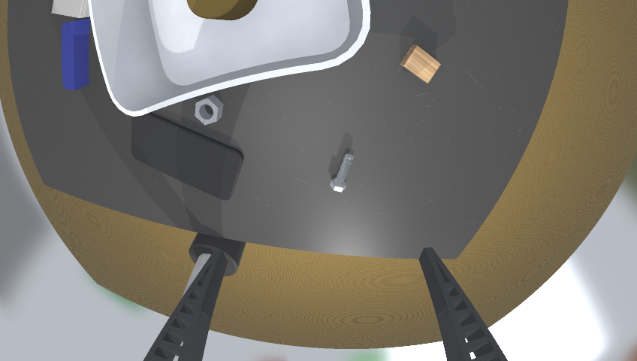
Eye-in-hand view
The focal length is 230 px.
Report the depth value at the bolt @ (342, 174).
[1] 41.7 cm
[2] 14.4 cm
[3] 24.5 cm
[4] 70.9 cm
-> 3
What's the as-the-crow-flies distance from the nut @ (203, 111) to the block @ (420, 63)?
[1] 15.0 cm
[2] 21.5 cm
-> 2
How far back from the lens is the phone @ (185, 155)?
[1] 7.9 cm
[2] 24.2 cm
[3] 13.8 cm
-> 2
